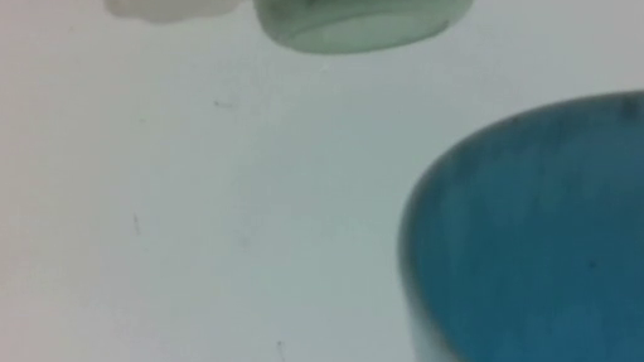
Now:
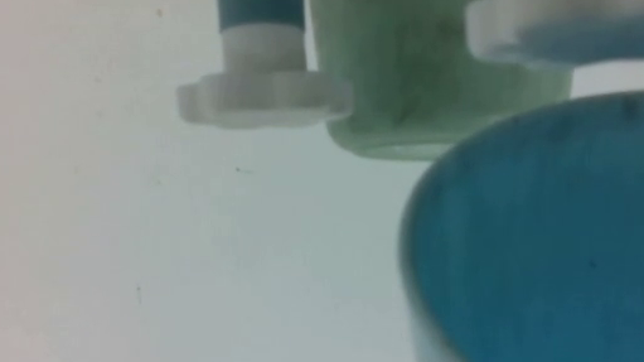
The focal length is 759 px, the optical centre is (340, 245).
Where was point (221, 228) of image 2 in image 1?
[205, 160]
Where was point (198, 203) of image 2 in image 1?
[180, 138]
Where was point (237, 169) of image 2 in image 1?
[212, 103]
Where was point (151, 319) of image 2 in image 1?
[153, 250]
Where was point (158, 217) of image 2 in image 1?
[145, 155]
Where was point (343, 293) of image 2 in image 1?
[329, 209]
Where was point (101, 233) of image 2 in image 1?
[95, 175]
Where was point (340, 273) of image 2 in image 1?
[324, 190]
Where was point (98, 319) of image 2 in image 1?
[104, 254]
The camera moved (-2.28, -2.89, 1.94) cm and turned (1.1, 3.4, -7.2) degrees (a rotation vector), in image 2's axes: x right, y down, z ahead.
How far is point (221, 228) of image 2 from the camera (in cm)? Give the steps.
In image 1: (205, 160)
Lens distortion: small
With the camera's turn undone = (205, 160) rotated by (-1.1, -3.4, 7.2) degrees = (169, 155)
Disparity in y = 155 - 228 = -73 px
Pixels from centre = 155 - 245 = -90 px
Depth = (focal length * move down - pixels from centre * move ahead) / disparity = (759 * (-2.89) - (-90) * 1.94) / (-73) = (-2193.51 - (-174.6)) / (-73) = -2018.91 / (-73) = 27.7 cm
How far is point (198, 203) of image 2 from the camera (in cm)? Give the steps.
In image 1: (180, 138)
Lens distortion: small
With the camera's turn undone = (180, 138) rotated by (-1.1, -3.4, 7.2) degrees = (147, 129)
Disparity in y = 129 - 203 = -74 px
Pixels from centre = 129 - 245 = -116 px
Depth = (focal length * move down - pixels from centre * move ahead) / disparity = (759 * (-2.89) - (-116) * 1.94) / (-74) = (-2193.51 - (-225.04)) / (-74) = -1968.47 / (-74) = 26.6 cm
